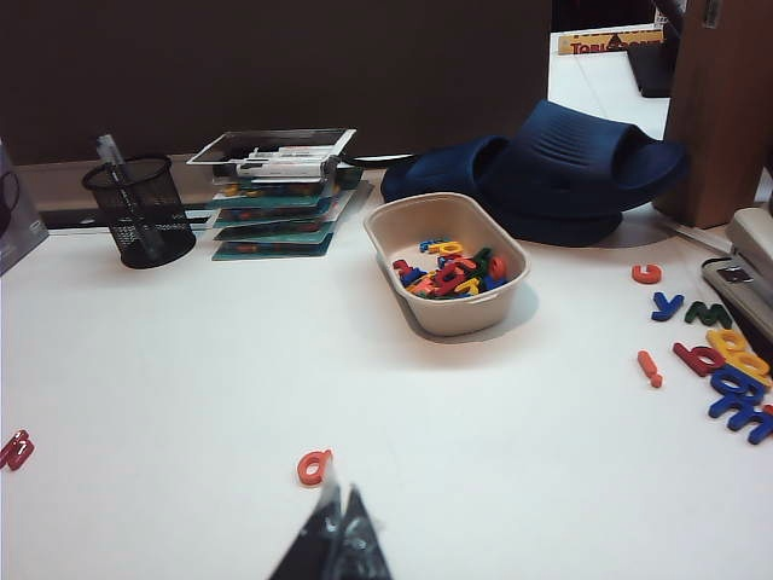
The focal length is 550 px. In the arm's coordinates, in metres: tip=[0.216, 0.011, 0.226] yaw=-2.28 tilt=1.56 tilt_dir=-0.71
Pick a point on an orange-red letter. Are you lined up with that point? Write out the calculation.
Orange-red letter: at (314, 465)
Going straight down, the gripper lands: below the picture
Error right in the picture ~ -0.073 m
Error up in the picture ~ 0.183 m
Picture right, in the arm's axes = (cos(yaw), sin(yaw)) = (cos(-2.28), sin(-2.28)) = (-0.651, -0.759)
Picture up, in the arm's axes = (-sin(yaw), cos(yaw)) = (0.759, -0.651)
Move = error right * picture right + error up * picture up = -0.073 * (-0.651, -0.759) + 0.183 * (0.759, -0.651) = (0.186, -0.064) m
New position = tip + move = (0.216, 0.011) + (0.186, -0.064) = (0.402, -0.053) m
Length of the move = sqrt(0.186**2 + (-0.064)**2) = 0.197 m
Lined up (within 0.02 m)? 0.197 >= 0.02, so no
